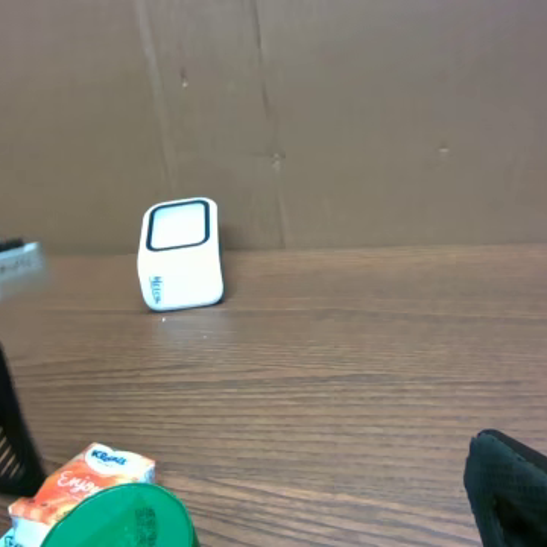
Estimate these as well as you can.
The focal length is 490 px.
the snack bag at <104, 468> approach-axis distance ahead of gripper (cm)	15.2
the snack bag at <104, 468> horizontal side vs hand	left
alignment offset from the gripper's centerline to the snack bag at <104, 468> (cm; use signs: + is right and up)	[-8.0, -16.4]
